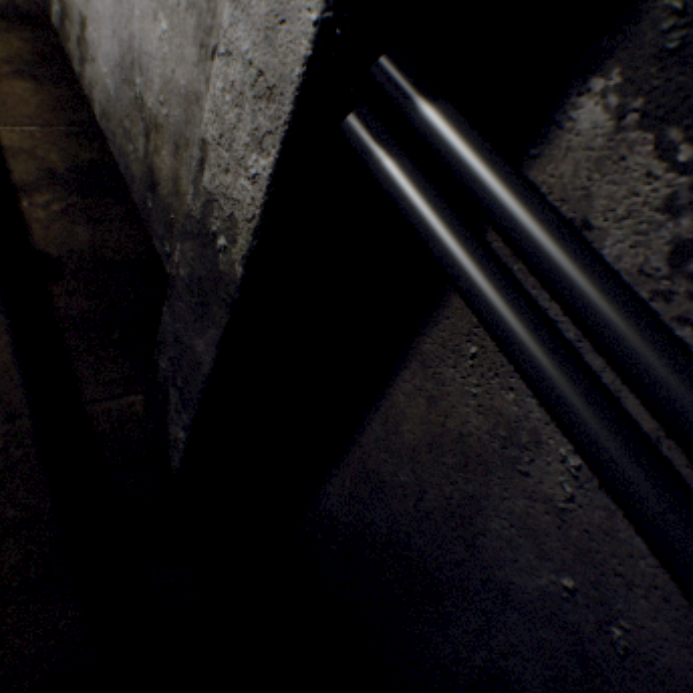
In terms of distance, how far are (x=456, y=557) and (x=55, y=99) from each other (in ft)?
7.63

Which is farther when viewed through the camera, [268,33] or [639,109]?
[268,33]

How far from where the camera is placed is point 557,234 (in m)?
0.71

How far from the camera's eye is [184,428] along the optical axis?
1523 mm

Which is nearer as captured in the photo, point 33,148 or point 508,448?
point 508,448

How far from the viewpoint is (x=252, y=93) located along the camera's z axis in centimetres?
98

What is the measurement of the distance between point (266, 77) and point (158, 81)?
44.4 inches

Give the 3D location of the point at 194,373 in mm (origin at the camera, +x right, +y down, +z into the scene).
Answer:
(-337, 59, 1406)

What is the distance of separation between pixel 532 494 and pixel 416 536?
0.32 m

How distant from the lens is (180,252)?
53.5 inches

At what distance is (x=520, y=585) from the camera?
3.30 ft

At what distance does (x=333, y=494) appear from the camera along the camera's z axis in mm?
1430

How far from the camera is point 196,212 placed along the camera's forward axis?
1249 millimetres

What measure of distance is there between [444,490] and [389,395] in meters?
0.19

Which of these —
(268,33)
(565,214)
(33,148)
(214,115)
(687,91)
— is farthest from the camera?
(33,148)

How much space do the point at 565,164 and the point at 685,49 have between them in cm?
18

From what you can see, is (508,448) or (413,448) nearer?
(508,448)

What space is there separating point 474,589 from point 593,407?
0.53 metres

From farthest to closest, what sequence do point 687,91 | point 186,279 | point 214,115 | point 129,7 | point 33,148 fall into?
point 33,148 > point 129,7 > point 186,279 > point 214,115 > point 687,91

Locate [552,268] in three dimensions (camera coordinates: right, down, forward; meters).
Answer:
(0.22, -0.08, 0.70)

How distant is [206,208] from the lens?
3.95 feet

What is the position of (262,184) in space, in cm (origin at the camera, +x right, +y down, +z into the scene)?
(-13, -26, 100)

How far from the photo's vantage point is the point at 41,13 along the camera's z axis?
2.85 m
